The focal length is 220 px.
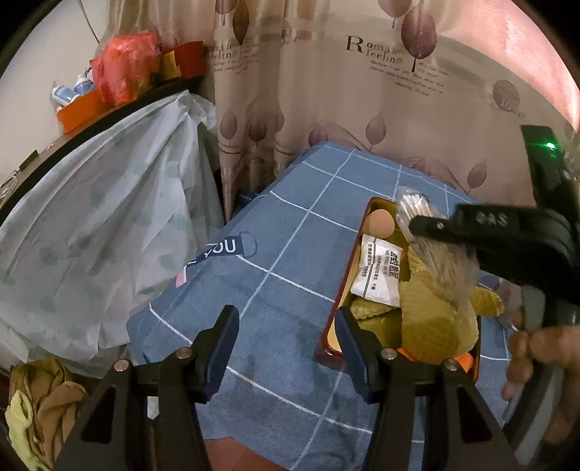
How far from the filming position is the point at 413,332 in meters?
0.179

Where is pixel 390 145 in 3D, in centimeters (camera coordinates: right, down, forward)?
(25.4, -25.5, 45.7)

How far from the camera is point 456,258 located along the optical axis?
15.0cm

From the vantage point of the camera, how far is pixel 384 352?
7.4 centimetres

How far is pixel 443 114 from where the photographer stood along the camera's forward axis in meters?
0.328

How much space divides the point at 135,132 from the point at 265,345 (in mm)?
592

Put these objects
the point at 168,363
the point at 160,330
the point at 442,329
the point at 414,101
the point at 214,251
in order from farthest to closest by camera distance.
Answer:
the point at 414,101, the point at 214,251, the point at 160,330, the point at 442,329, the point at 168,363

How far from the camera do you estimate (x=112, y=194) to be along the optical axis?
1.428 ft

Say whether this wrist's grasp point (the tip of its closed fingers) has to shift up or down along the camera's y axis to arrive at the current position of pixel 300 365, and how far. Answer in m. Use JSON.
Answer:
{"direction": "down", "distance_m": 0.082}

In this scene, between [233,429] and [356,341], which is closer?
[356,341]

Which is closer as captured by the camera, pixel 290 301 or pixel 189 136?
pixel 290 301

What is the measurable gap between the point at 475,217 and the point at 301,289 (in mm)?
204

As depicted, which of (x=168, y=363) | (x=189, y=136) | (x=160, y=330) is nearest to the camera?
(x=168, y=363)

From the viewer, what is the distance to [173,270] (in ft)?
2.019

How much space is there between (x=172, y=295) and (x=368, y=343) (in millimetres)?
240

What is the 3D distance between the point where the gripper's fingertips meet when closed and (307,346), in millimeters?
111

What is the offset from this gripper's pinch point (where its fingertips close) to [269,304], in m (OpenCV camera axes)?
(-0.019, 0.028, 0.118)

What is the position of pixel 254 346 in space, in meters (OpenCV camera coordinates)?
(-0.034, 0.101, 0.215)

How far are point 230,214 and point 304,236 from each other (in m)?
0.497

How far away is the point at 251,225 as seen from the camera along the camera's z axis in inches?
12.48

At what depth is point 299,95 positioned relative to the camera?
437 mm

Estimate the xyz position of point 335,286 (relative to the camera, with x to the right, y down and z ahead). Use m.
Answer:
(0.061, 0.045, 0.267)

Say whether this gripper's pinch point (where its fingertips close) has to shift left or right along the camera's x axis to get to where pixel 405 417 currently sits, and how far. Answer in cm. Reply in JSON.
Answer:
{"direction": "right", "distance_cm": 3.4}

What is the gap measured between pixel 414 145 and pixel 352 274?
1.350 feet

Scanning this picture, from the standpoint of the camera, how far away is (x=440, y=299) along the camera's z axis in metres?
0.171

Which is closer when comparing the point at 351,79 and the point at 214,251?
the point at 214,251

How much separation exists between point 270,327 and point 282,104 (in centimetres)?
48.3
